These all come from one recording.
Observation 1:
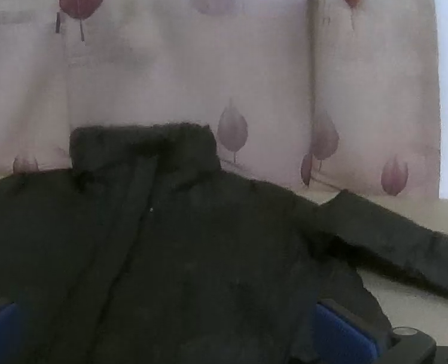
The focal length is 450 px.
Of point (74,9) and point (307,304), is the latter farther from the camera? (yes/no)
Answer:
No.
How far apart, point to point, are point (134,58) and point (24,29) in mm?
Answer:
221
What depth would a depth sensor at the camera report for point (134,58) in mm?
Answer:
691
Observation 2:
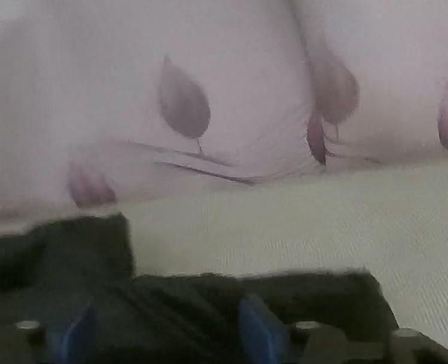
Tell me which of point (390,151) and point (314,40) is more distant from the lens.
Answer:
point (390,151)
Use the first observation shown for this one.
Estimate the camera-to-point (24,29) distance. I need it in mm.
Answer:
703
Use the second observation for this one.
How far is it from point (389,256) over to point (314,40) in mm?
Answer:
195
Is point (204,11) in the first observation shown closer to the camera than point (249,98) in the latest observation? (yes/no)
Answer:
No.
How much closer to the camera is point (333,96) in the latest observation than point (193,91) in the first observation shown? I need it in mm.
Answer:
321
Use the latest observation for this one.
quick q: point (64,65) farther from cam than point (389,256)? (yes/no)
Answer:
Yes.
